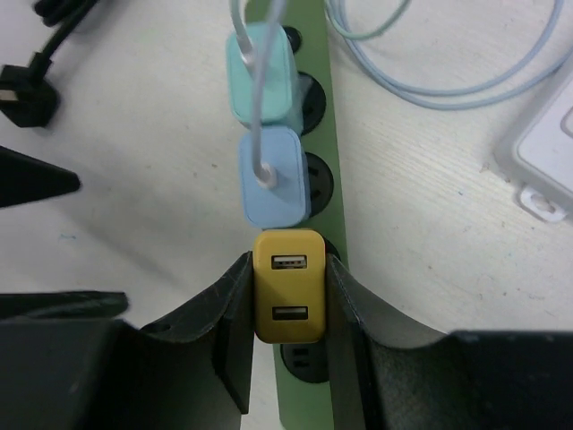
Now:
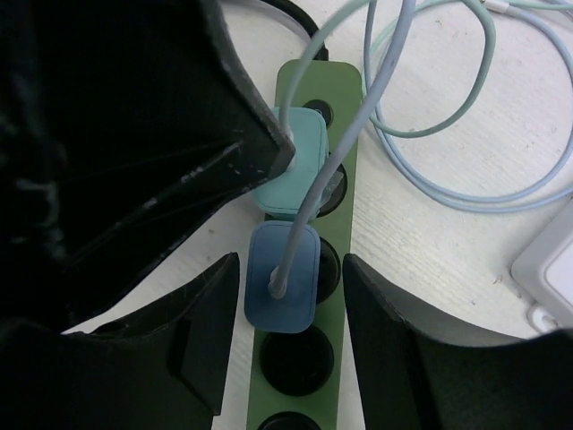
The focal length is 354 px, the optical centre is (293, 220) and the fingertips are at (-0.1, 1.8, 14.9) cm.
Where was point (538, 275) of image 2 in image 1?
[511, 153]
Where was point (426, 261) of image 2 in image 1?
[410, 160]
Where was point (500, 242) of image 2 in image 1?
[483, 130]
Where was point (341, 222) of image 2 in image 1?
[327, 138]
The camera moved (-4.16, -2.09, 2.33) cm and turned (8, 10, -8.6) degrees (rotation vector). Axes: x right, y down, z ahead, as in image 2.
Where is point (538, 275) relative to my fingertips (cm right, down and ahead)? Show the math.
Match in image 1: (511, 153)
Lens distortion: small
Corrected for the turn = (511, 153) rotated by (-8, -10, 8.6) degrees = (435, 232)
Shift in x = 435 - 538 = -103 px
Pixels from centre = 435 - 293 = 142 px
Depth = (focal length * move right - pixels from centre * move ahead) / shift = (354 * (-4.16) - 142 * 2.33) / (-103) = (-1472.64 - 330.86) / (-103) = -1803.5 / (-103) = 17.5 cm
Right of the camera ≈ 12.3 cm
Down from the camera ≈ 2.8 cm
Offset = (right, down, depth) - fingertips = (12.3, 2.8, 17.5) - (-0.1, 1.8, 14.9) = (12.4, 1.0, 2.6) cm
Would the fingertips close on that exact spot? no
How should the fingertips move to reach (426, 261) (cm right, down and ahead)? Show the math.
Match in image 1: (410, 160)
Lens distortion: small
Corrected for the turn = (410, 160) rotated by (-8, -10, 8.6) degrees = (347, 224)
Shift in x = 347 - 426 = -79 px
Pixels from centre = 347 - 293 = 54 px
Depth = (focal length * move right - pixels from centre * move ahead) / shift = (354 * (-4.16) - 54 * 2.33) / (-79) = (-1472.64 - 125.82) / (-79) = -1598.46 / (-79) = 20.2 cm
Right of the camera = (x - centre x) * depth / focal length = (426 - 293) * 20.2 / 354 = 7.6 cm
Down from the camera = (y - centre y) * depth / focal length = (261 - 220) * 20.2 / 354 = 2.3 cm
Offset = (right, down, depth) - fingertips = (7.6, 2.3, 20.2) - (-0.1, 1.8, 14.9) = (7.7, 0.5, 5.3) cm
Would the fingertips close on that exact spot? no
